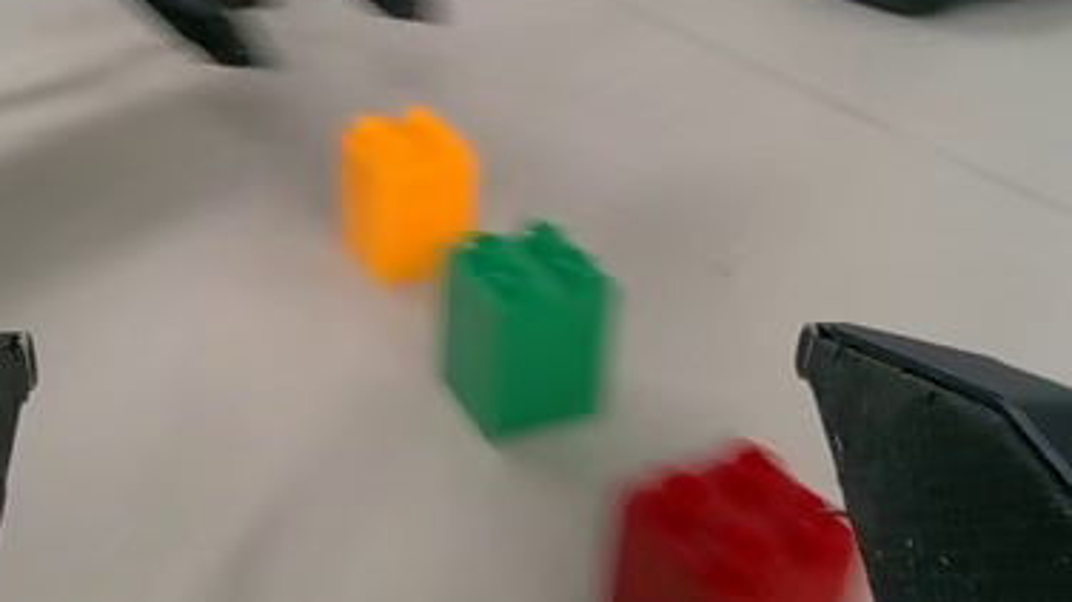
Suppose another picture is butted against this photo's left edge. Is the small studded red plastic cube at <734, 560> nearer that shared border than the opposite edge? Answer: no
A scanner reads this picture one horizontal line at a time, beginning with the top line. Which of the small studded red plastic cube at <734, 560> or the orange cube at <409, 169> does it reach first? Answer: the orange cube
Suppose an object were set at the exact midpoint of the orange cube at <409, 169> and the small studded red plastic cube at <734, 560>. Would it show up right of the orange cube at <409, 169> in the image? Answer: yes
Advising a photographer using on-camera flash on two matching objects: which risks being overexposed, the small studded red plastic cube at <734, 560> or the orange cube at <409, 169>? Answer: the small studded red plastic cube
In a depth image where larger numbers mean farther from the camera, which would have the larger value, the orange cube at <409, 169> or the small studded red plastic cube at <734, 560>? Answer: the orange cube
